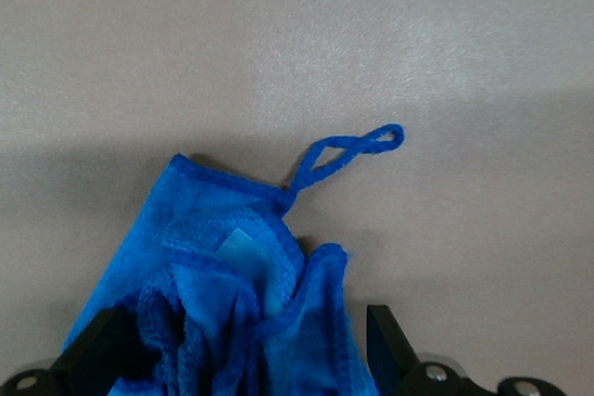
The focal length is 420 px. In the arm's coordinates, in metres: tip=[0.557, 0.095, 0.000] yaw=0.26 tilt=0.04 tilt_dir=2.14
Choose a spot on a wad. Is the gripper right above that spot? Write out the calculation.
Wad: pixel (238, 314)
Going straight down, the gripper lands at: (245, 315)
Gap right in the image ≈ 0.000 m
Gap up in the image ≈ 0.012 m
Image right, in the arm's axes = (cos(yaw), sin(yaw)) = (cos(0.26), sin(0.26)) = (0.966, 0.257)
Image up, in the arm's axes = (-sin(yaw), cos(yaw)) = (-0.257, 0.966)
Move = gap right · image right + gap up · image up = 0.000 · (0.966, 0.257) + 0.012 · (-0.257, 0.966) = (-0.003, 0.012) m
Goal = tip + move = (0.557, 0.095) + (-0.003, 0.012) = (0.554, 0.107) m
Length of the move = √((-0.003)² + 0.012²) = 0.012 m
Lined up (within 0.02 m)? 0.012 < 0.02, so yes
